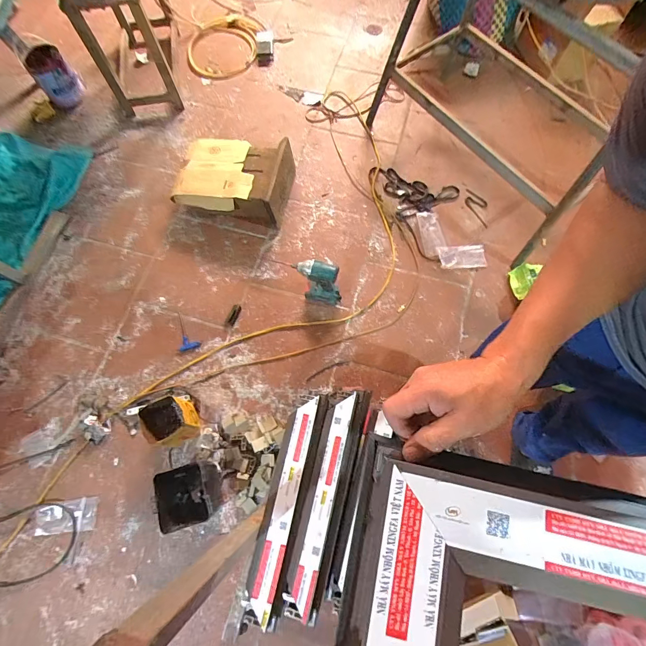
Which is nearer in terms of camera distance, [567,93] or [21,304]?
[21,304]

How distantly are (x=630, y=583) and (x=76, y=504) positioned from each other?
4.443 feet

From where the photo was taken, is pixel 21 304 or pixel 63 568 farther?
pixel 21 304

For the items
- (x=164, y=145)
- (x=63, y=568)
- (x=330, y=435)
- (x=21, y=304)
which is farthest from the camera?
(x=164, y=145)

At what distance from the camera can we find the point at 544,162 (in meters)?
1.616

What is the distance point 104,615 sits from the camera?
100.8 centimetres

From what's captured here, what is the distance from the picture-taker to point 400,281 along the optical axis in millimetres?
1322

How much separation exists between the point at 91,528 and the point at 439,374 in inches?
49.27

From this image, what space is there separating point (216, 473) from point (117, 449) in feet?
1.119

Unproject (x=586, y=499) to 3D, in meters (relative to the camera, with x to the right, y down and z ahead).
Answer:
(0.246, 0.165, 0.328)

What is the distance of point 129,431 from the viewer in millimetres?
1165

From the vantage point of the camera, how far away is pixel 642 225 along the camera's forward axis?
313mm

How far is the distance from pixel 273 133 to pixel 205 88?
0.378 m

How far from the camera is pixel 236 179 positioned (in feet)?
4.288

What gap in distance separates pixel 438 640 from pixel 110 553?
1169mm

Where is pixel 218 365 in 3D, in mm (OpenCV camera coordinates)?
(-363, 148, 1225)

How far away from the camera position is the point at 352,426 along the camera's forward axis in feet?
3.071

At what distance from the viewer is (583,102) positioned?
5.199 ft

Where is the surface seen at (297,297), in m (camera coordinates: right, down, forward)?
(-0.095, -0.093, 1.300)

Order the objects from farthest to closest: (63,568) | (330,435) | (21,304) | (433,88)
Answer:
(433,88) → (21,304) → (63,568) → (330,435)

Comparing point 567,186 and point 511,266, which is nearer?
point 511,266

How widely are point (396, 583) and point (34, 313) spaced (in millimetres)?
1519

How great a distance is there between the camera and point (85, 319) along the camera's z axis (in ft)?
4.216
